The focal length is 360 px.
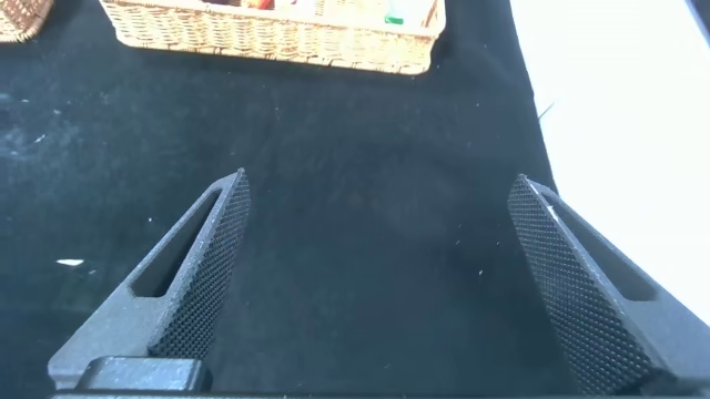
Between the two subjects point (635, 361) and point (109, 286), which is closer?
point (635, 361)

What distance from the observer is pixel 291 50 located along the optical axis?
435mm

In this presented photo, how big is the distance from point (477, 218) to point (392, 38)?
22.7cm

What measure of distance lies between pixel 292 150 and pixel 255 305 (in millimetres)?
170

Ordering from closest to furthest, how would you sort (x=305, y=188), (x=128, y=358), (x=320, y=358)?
(x=128, y=358) < (x=320, y=358) < (x=305, y=188)

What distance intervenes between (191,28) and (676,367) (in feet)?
1.589

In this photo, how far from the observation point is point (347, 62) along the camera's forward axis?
0.450m

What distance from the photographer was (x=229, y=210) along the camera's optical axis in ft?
0.373

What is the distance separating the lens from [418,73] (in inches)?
18.29

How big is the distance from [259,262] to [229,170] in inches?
4.23

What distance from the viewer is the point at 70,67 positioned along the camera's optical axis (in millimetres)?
419

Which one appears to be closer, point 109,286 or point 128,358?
point 128,358

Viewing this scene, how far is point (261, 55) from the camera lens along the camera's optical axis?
0.448 meters

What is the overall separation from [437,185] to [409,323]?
0.151 metres

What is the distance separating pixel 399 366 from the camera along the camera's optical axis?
0.315 meters

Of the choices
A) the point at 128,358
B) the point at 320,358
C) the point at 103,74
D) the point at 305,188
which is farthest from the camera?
the point at 103,74

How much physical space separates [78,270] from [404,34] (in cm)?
40.8

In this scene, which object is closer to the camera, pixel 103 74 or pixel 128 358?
pixel 128 358

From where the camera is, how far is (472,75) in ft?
1.548

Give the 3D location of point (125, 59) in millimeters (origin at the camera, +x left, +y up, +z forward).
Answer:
(274, 174, 431)

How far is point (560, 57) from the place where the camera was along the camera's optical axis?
43.4cm

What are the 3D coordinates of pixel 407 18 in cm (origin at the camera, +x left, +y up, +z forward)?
(-7.2, 24.3, 47.0)

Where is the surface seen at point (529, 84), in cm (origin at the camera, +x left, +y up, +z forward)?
(-23.4, 15.7, 47.4)
